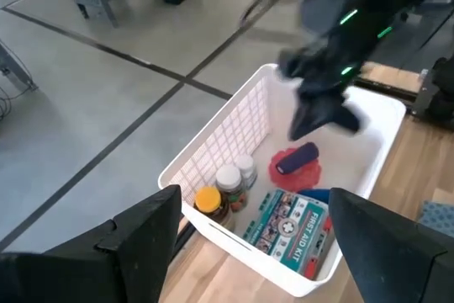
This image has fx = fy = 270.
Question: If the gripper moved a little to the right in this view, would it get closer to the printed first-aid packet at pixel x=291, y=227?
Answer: yes

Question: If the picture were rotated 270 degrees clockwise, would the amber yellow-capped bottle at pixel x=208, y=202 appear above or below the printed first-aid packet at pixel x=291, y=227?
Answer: below

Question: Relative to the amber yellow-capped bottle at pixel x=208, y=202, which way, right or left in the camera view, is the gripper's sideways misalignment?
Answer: right

